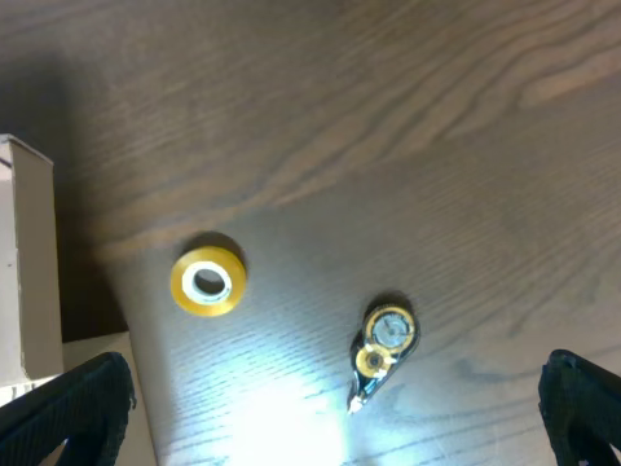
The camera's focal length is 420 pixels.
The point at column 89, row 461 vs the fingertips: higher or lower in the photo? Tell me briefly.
In the photo, the point at column 89, row 461 appears lower than the fingertips.
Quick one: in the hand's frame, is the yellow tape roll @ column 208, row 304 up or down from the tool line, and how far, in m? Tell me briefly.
It's 0.117 metres down.
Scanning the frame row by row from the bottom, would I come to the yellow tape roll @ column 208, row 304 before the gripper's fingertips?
No.
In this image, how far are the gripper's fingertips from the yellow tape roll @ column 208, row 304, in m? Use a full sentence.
From the end effector fingertips to the yellow tape roll @ column 208, row 304 it is 0.252 metres.
